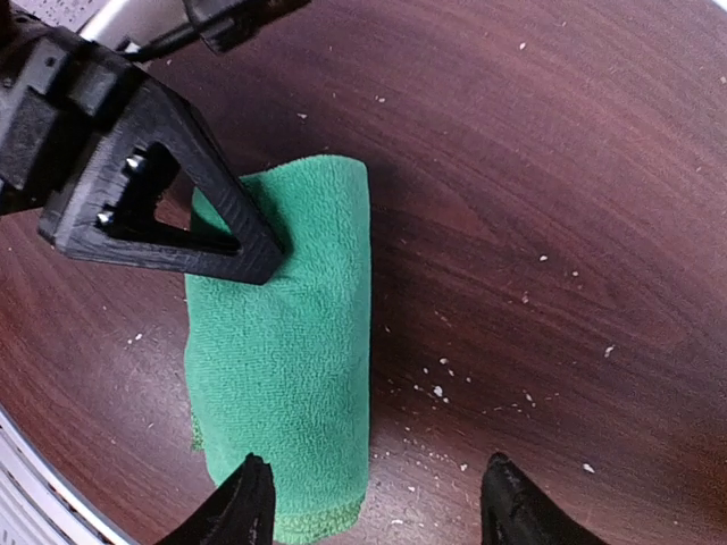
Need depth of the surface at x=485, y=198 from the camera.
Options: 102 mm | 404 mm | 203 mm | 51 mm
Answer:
203 mm
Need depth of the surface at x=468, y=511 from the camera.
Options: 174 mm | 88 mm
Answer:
174 mm
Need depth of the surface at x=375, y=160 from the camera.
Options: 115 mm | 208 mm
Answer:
208 mm
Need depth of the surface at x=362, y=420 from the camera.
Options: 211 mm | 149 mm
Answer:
149 mm
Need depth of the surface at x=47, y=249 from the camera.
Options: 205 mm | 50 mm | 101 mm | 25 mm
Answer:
205 mm
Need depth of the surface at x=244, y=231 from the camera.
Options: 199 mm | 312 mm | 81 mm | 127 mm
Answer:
127 mm
